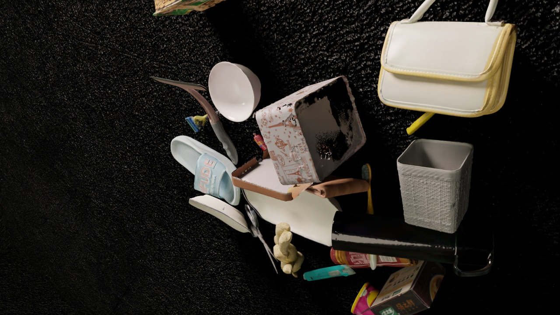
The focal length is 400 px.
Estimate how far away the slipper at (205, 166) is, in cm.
97.4
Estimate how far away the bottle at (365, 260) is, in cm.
76.3
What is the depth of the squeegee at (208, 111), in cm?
87.0
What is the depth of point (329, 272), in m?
0.895
